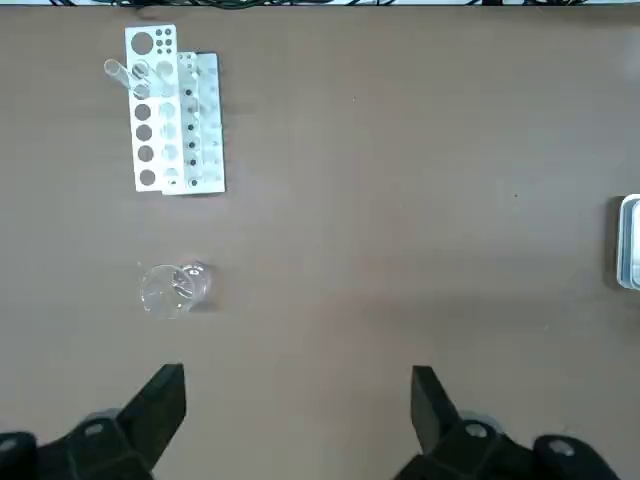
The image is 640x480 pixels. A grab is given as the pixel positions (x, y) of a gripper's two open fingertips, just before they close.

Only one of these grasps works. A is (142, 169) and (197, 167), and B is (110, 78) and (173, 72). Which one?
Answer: B

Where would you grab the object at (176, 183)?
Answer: [[117, 58], [123, 92]]

